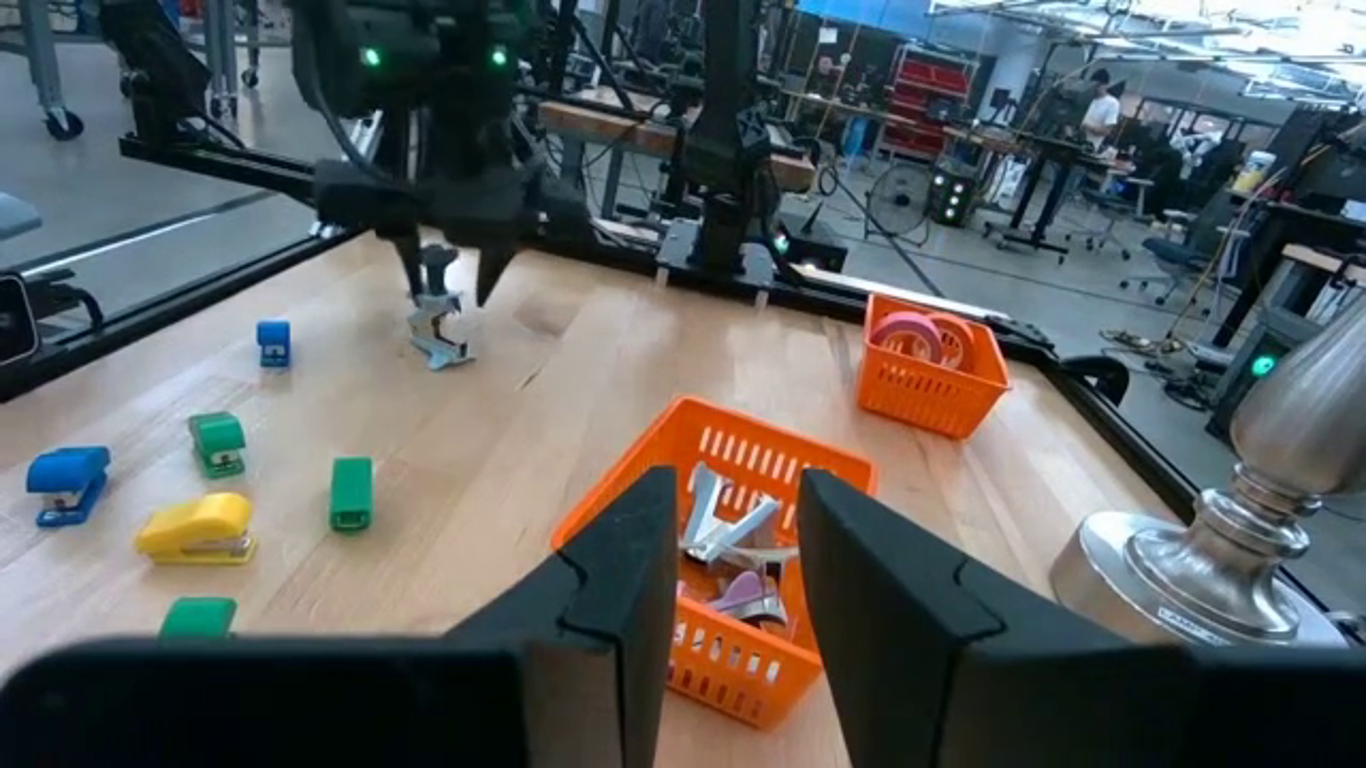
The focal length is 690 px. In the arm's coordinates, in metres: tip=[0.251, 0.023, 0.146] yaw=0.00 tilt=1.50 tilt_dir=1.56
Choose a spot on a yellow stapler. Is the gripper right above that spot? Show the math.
Yellow stapler: pixel (193, 534)
Spot straight below the gripper: below the image
Gap right in the image ≈ -0.178 m
Gap up in the image ≈ 0.129 m
Image right, in the arm's axes = (cos(yaw), sin(yaw)) = (cos(0.00), sin(0.00)) = (1.000, 0.000)
Image up, in the arm's axes = (-sin(yaw), cos(yaw)) = (0.000, 1.000)
Move = gap right × image right + gap up × image up = -0.178 × (1.000, 0.000) + 0.129 × (0.000, 1.000) = (-0.178, 0.129) m
Target = tip + move = (0.251, 0.023) + (-0.178, 0.129) = (0.073, 0.152) m
Distance to move = √((-0.178)² + 0.129²) = 0.220 m
Lined up (within 0.02 m)? 0.220 ≥ 0.02, so no
